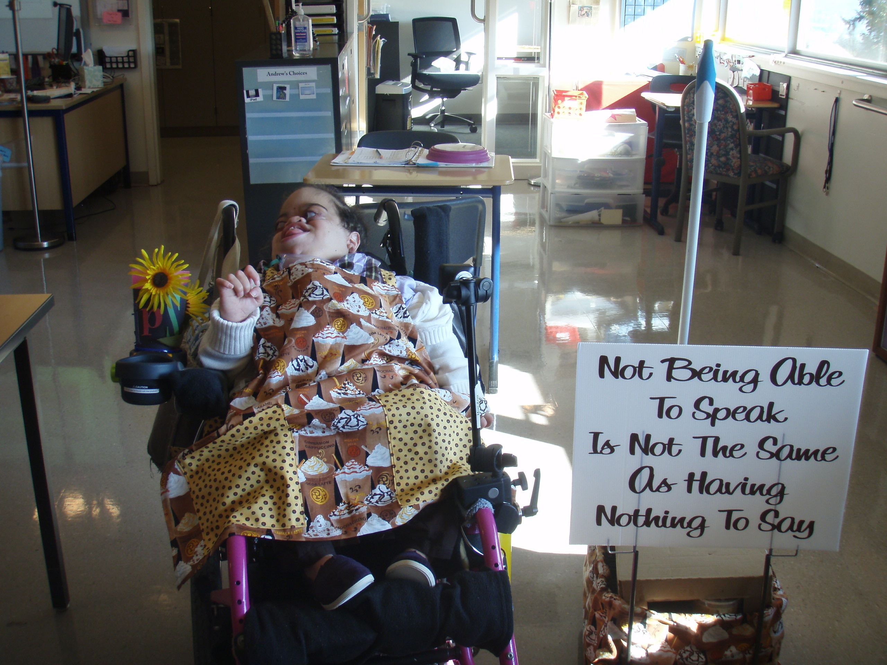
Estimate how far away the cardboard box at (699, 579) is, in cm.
147.9
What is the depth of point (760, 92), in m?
4.816
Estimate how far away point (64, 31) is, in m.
4.980
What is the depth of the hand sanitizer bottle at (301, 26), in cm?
399.6
